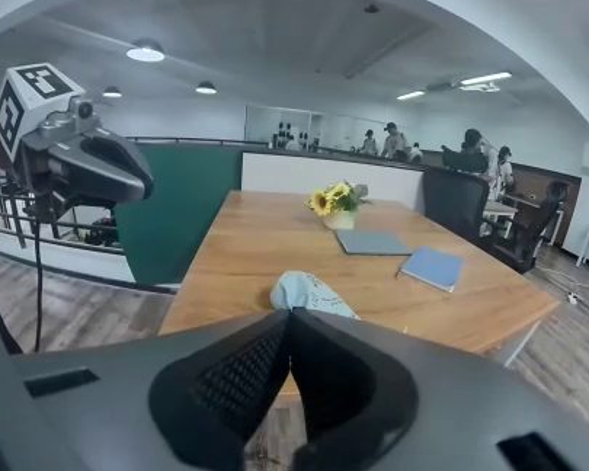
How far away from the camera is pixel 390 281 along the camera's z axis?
0.524m

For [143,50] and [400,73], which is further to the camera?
[400,73]

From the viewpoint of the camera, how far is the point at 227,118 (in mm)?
4234

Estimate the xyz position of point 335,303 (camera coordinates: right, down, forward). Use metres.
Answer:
(0.072, 0.121, 0.387)

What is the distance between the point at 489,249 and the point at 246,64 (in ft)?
16.787

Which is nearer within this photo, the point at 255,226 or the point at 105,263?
the point at 255,226

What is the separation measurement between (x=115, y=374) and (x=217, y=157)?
44.66 inches

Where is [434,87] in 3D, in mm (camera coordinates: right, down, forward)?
(3256, -3269, 3838)

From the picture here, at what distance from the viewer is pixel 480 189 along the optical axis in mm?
1209

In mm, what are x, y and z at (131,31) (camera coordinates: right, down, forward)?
(-2737, -3249, 2155)

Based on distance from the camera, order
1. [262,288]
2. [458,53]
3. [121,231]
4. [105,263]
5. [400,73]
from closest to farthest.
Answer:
[262,288], [121,231], [105,263], [458,53], [400,73]

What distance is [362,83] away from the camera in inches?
166.64

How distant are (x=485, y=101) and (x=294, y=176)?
5.300m

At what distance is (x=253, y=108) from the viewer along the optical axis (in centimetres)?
424.9

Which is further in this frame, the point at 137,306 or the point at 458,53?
the point at 458,53

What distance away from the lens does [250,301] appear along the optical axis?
16.67 inches

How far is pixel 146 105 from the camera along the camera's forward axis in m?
3.749

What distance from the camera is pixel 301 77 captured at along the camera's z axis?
4049 mm

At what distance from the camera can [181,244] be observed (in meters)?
1.194

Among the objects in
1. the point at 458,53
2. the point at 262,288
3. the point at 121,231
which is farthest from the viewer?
the point at 458,53

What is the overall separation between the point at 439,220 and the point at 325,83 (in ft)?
14.440

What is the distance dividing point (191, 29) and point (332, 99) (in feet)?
10.549

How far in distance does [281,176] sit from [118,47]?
15.042 ft
